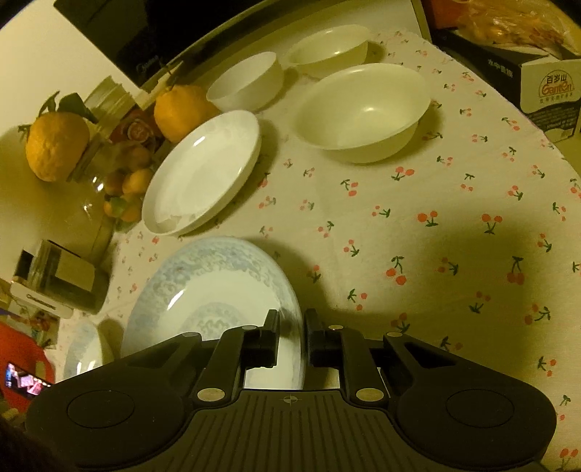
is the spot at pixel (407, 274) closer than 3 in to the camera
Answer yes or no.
no
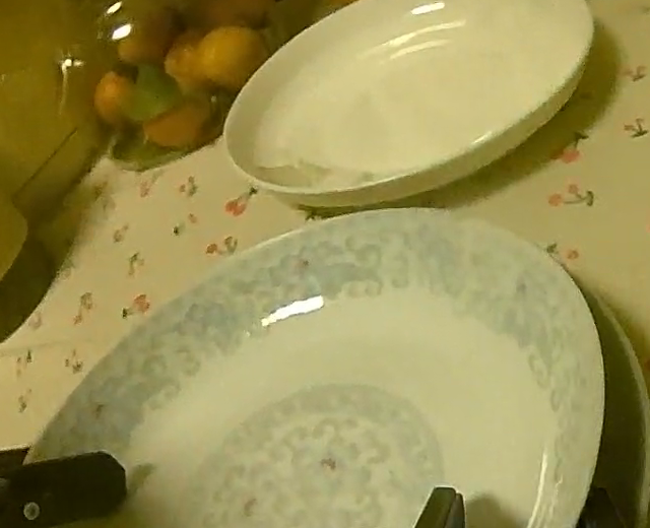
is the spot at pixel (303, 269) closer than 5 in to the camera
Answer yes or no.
no
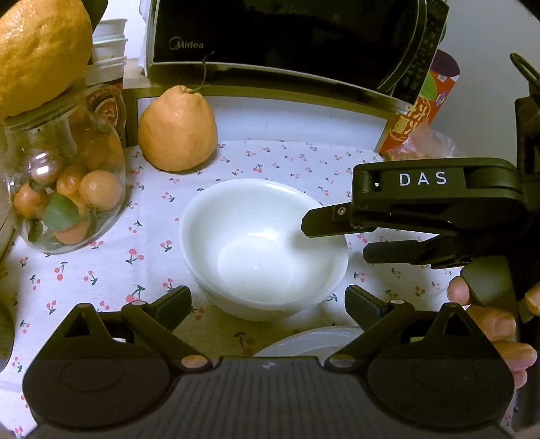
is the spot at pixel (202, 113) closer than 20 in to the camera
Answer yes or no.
yes
